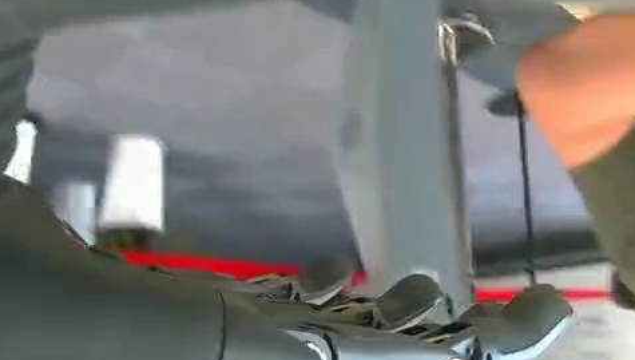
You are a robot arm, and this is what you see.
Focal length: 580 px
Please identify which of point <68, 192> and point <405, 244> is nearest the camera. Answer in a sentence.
Point <405, 244> is the nearer one.
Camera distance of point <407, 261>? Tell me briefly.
Roughly 1.17 m from the viewpoint.
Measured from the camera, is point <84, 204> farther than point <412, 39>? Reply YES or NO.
YES.
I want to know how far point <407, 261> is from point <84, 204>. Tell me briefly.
About 2.65 m.
